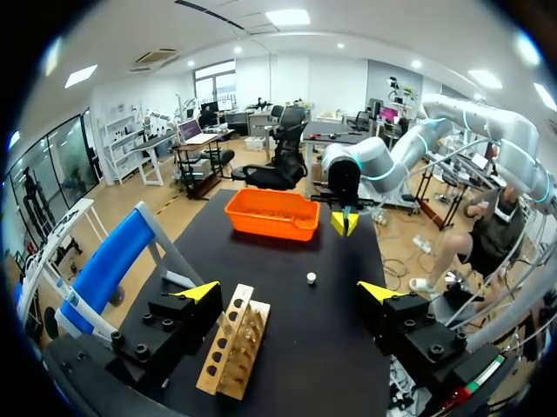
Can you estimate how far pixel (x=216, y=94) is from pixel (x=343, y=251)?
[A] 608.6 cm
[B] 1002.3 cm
[A] 608.6 cm
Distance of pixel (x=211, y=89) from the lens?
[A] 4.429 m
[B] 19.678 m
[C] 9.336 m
[A] 4.429 m
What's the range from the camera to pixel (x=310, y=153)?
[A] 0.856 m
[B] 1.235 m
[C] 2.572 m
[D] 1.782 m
[D] 1.782 m
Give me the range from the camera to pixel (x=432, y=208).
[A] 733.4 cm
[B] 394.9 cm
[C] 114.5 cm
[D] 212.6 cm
[D] 212.6 cm
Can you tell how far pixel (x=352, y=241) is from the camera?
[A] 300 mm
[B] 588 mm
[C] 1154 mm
[B] 588 mm
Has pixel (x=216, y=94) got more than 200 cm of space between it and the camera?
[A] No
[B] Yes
[B] Yes
